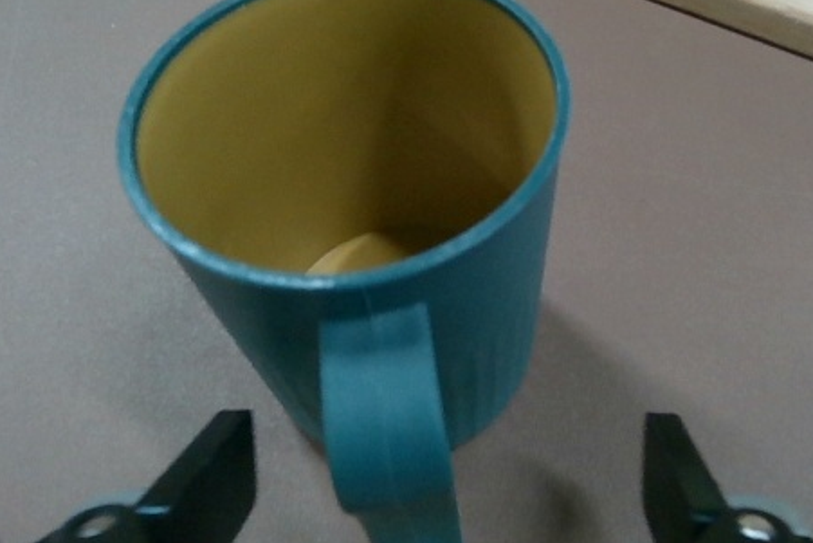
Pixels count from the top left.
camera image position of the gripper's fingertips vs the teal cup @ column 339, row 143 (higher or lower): Lower
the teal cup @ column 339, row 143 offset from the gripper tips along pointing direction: 0.029 meters
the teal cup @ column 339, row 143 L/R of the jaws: Left
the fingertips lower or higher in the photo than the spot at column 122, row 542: Higher
